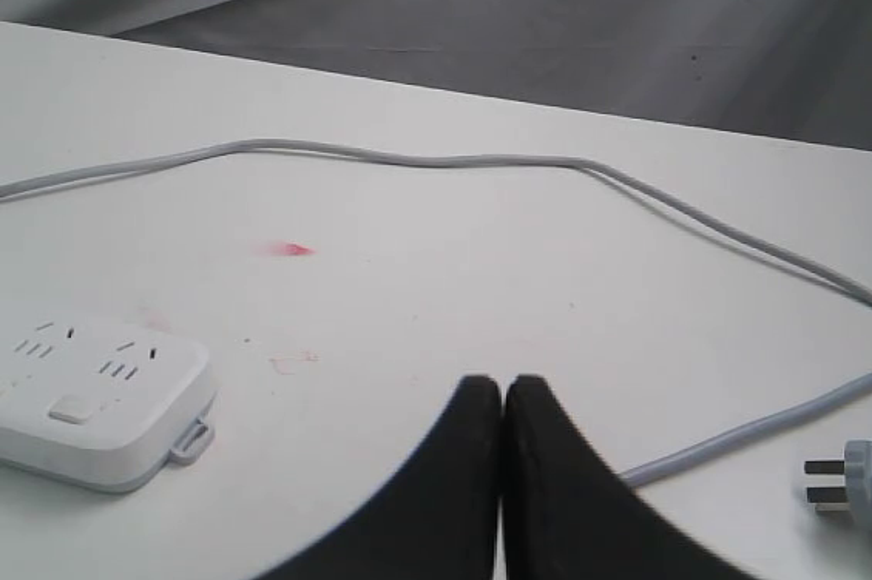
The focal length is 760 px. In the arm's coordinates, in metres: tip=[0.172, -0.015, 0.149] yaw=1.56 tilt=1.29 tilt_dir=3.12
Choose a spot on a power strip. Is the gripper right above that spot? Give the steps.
Power strip: at (104, 397)
Where the gripper would land: below the image
Gap right in the image: about -0.152 m
Gap up in the image: about 0.145 m
Image right, in the arm's axes = (cos(yaw), sin(yaw)) = (cos(1.56), sin(1.56)) = (0.011, 1.000)
Image up, in the arm's axes = (-sin(yaw), cos(yaw)) = (-1.000, 0.011)
Move = gap right * image right + gap up * image up = -0.152 * (0.011, 1.000) + 0.145 * (-1.000, 0.011) = (-0.147, -0.150) m
Goal = tip + move = (0.172, -0.015) + (-0.147, -0.150) = (0.025, -0.165) m
Length of the move = sqrt((-0.147)^2 + (-0.150)^2) = 0.210 m
Lined up (within 0.02 m)? 0.210 >= 0.02, so no
